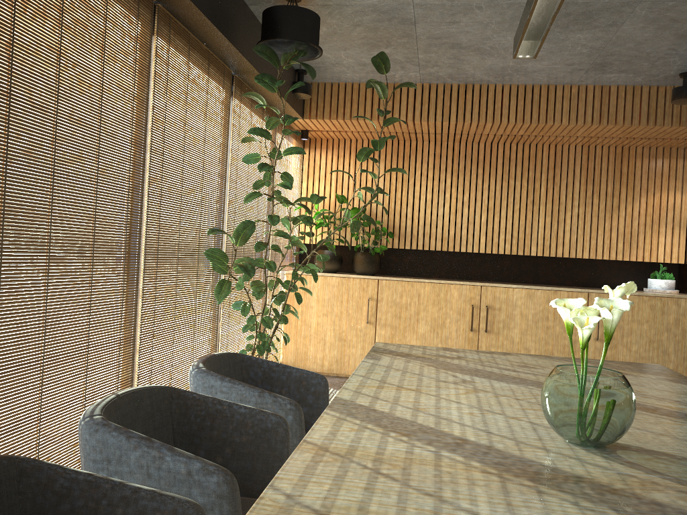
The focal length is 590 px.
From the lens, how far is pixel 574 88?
6445 millimetres

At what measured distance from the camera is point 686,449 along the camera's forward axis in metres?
1.97

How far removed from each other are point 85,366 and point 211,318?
184 cm

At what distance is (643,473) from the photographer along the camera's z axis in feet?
5.61

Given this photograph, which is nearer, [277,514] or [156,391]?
[277,514]

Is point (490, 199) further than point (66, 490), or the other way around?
point (490, 199)

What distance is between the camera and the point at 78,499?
157 cm

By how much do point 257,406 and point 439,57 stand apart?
4.27 m

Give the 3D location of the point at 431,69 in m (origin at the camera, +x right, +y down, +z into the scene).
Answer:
(0.92, -1.96, 6.20)

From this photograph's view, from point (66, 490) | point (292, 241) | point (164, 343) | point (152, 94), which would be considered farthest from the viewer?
point (292, 241)

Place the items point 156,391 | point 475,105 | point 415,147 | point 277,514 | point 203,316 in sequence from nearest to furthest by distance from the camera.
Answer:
point 277,514 → point 156,391 → point 203,316 → point 475,105 → point 415,147

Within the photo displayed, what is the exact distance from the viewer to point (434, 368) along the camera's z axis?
10.5ft

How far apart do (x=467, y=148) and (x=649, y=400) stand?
17.9ft

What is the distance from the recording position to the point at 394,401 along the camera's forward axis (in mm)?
2406

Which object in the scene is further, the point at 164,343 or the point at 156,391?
the point at 164,343

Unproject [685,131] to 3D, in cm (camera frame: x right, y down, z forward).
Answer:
(373, -137, 648)

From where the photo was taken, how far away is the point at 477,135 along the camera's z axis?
727 cm

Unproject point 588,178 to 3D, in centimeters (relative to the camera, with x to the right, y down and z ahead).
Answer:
(309, -100, 751)

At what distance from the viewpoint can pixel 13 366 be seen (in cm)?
271

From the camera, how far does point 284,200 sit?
5.21 m

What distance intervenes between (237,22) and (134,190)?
176 centimetres

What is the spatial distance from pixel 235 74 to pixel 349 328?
3403 millimetres

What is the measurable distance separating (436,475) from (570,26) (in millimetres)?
4435
